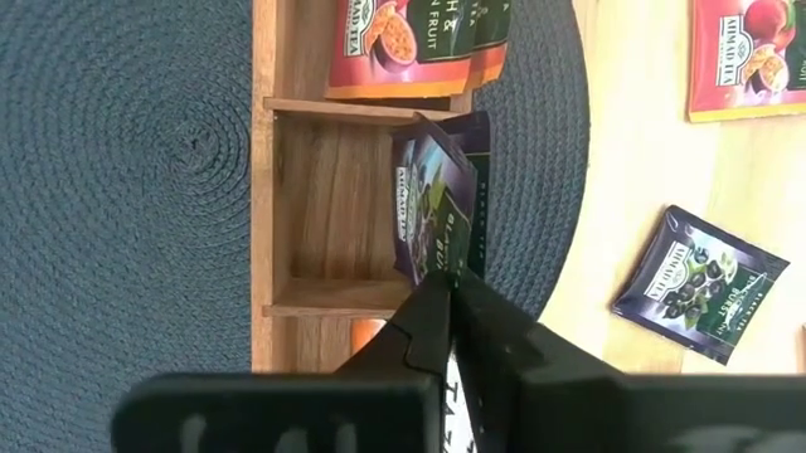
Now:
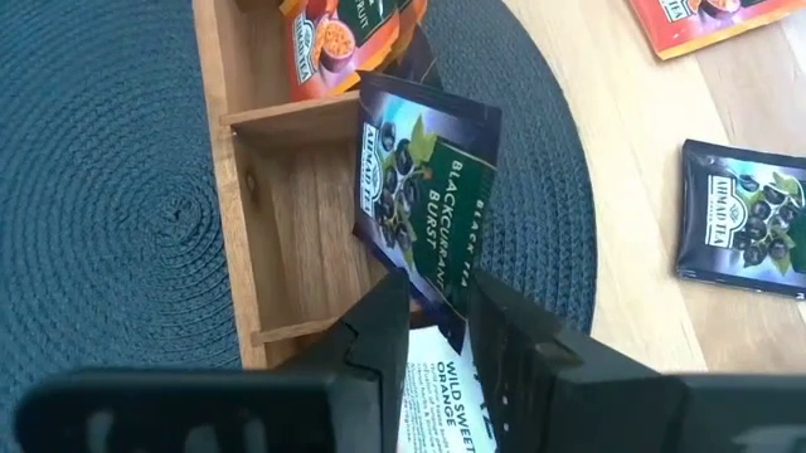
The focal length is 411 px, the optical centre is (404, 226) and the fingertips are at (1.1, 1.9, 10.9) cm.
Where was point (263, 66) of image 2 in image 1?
[310, 8]
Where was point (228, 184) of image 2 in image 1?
[262, 170]
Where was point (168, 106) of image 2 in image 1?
[196, 18]
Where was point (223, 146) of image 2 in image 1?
[263, 130]
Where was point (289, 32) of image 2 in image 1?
out of view
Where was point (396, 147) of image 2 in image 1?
[423, 191]
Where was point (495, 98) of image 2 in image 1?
[527, 112]
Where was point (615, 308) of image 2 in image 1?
[553, 323]
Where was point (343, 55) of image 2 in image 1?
[399, 60]
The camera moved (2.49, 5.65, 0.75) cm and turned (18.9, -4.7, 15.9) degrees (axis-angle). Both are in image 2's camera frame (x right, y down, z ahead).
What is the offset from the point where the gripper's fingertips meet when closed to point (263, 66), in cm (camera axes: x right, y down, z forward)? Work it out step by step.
In image 1: (310, 8)
Lens distortion: small
With the camera's turn undone = (310, 8) rotated by (-18.9, 4.7, -15.9) degrees = (320, 186)
Parallax in y = 186 - 66 = 120 px
Pixels from centre = 186 - 226 = -40 px
Depth = (focal length * move down - pixels from centre * move ahead) / parallax = (411 * 5.65 - (-40) * 0.75) / 120 = (2322.15 - (-30)) / 120 = 2352.15 / 120 = 19.6 cm
Right of the camera = (x - centre x) * depth / focal length = (263 - 404) * 19.6 / 411 = -6.7 cm
Down from the camera = (y - centre y) * depth / focal length = (66 - 226) * 19.6 / 411 = -7.6 cm
From the fingertips = (right, down, depth) - fingertips = (-6.7, -7.6, 19.6) - (1.1, 1.9, 10.9) = (-7.8, -9.5, 8.7) cm
Between the fingers? no
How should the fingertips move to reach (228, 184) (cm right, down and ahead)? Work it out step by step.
In image 1: (262, 170)
Lens distortion: small
With the camera's turn undone = (262, 170) rotated by (-18.9, 4.7, -15.9) degrees = (305, 342)
Parallax in y = 342 - 184 = 158 px
Pixels from centre = 342 - 226 = 116 px
Depth = (focal length * move down - pixels from centre * move ahead) / parallax = (411 * 5.65 - 116 * 0.75) / 158 = (2322.15 - 87) / 158 = 2235.15 / 158 = 14.1 cm
Right of the camera = (x - centre x) * depth / focal length = (228 - 404) * 14.1 / 411 = -6.0 cm
Down from the camera = (y - centre y) * depth / focal length = (184 - 226) * 14.1 / 411 = -1.4 cm
From the fingertips = (right, down, depth) - fingertips = (-6.0, -1.4, 14.1) - (1.1, 1.9, 10.9) = (-7.1, -3.3, 3.2) cm
Between the fingers? no
